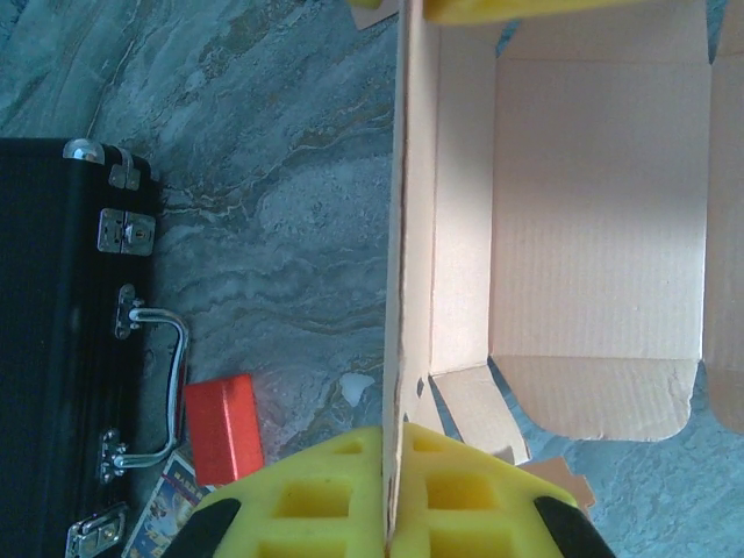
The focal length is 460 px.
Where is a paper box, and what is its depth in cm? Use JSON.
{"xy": [566, 215], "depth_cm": 21.1}
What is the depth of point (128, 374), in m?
0.30
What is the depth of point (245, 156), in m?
0.30
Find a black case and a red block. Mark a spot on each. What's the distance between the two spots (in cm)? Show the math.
Black case: at (71, 250), depth ≈ 26.1 cm
Red block: at (221, 406), depth ≈ 26.5 cm
Offset across the image ≈ 12.5 cm
Depth offset = 26.5 − 26.1 = 0.4 cm
Total distance = √(offset across the image² + depth offset²) = √(12.5² + 0.4²) = 12.5 cm
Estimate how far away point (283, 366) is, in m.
0.29
